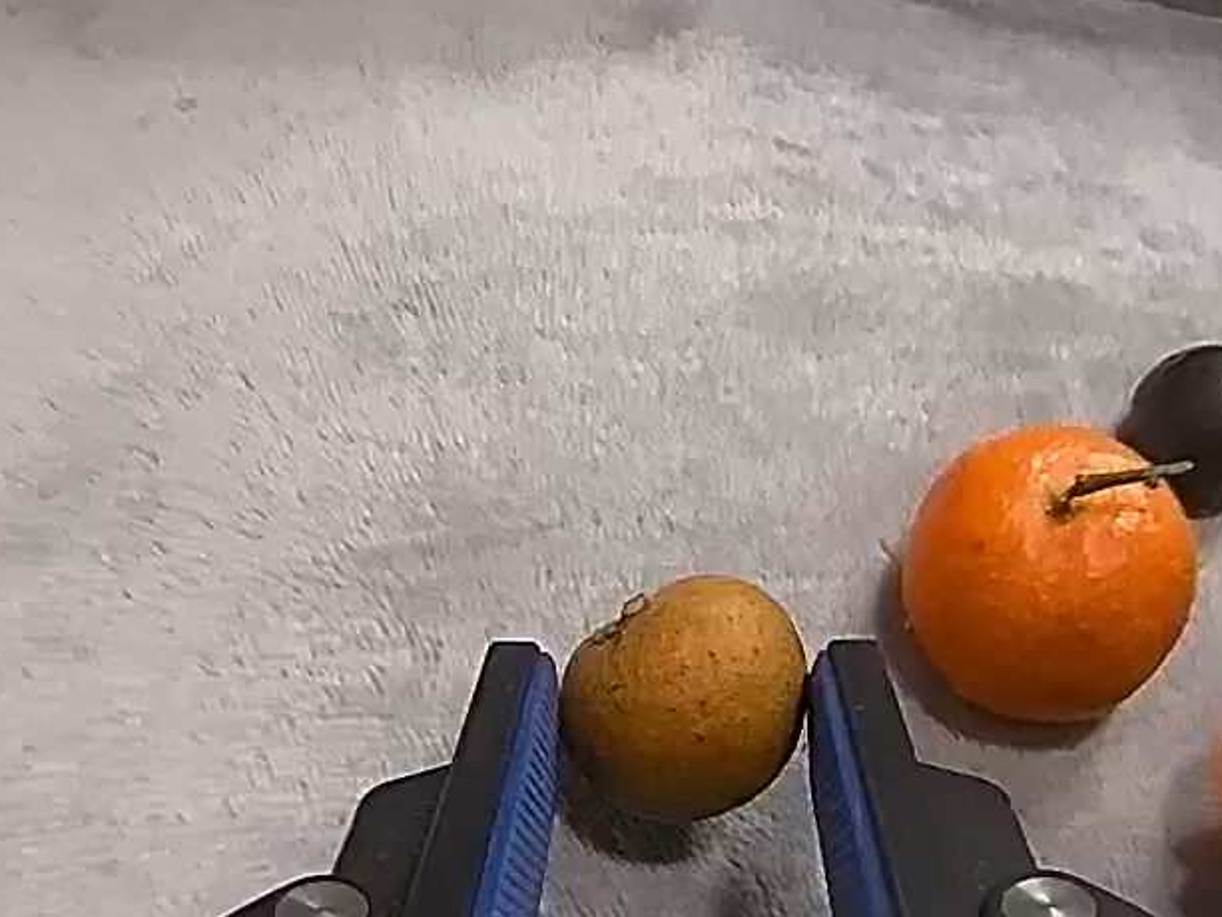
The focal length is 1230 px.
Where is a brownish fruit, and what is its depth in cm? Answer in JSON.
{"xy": [680, 694], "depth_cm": 11.5}
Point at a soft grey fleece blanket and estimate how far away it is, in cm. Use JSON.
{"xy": [232, 315], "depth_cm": 16.4}
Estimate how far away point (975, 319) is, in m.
0.19
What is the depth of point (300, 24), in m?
0.21
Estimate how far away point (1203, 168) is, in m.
0.24
